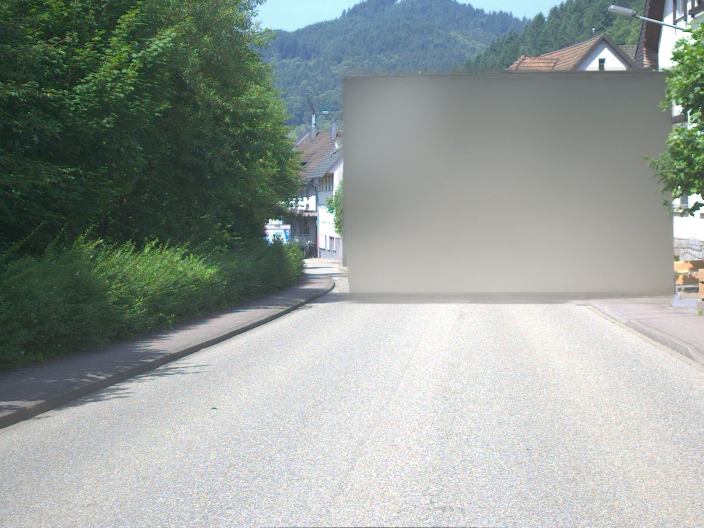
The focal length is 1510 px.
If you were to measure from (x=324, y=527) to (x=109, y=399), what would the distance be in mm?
8700

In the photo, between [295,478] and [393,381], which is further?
[393,381]

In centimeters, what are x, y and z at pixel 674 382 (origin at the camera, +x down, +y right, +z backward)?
(130, 354, -1652)

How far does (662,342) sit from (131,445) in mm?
12019

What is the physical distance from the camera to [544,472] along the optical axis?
10204 millimetres

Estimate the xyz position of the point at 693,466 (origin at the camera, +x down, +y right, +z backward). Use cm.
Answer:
(140, 237, -1045)

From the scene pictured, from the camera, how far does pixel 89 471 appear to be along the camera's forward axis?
429 inches

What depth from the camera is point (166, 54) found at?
102 ft

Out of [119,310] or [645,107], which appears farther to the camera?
[645,107]

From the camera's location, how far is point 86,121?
30.8m

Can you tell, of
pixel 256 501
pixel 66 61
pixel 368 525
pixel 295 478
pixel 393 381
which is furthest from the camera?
pixel 66 61

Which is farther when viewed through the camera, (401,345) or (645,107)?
(645,107)

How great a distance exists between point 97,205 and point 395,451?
2134cm

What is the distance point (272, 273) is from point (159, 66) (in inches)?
344

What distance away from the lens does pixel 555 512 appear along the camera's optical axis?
28.5 ft

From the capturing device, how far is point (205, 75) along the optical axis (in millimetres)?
34812

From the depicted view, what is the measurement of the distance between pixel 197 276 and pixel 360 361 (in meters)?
9.95

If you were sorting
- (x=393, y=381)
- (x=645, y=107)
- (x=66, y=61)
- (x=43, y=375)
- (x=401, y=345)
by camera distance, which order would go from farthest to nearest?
(x=645, y=107) → (x=66, y=61) → (x=401, y=345) → (x=43, y=375) → (x=393, y=381)

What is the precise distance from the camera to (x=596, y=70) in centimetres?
7850

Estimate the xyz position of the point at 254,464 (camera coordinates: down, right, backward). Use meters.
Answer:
(1.42, -0.70, -10.74)

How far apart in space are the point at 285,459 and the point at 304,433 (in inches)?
57.9

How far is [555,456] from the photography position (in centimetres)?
1098

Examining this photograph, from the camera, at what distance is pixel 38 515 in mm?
9132
